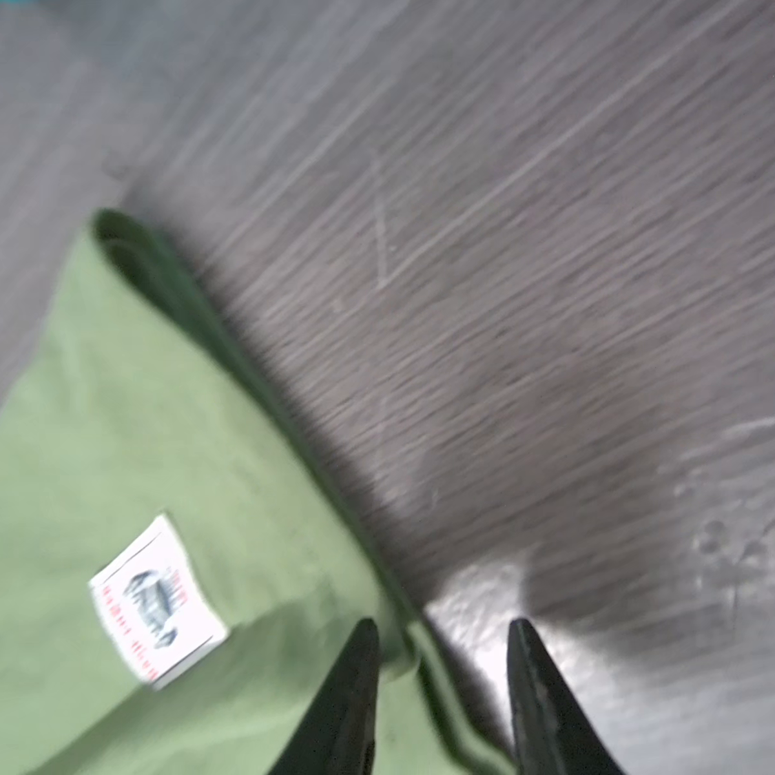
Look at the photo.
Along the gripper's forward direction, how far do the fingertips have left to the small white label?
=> roughly 2.8 cm
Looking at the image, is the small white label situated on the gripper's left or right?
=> left
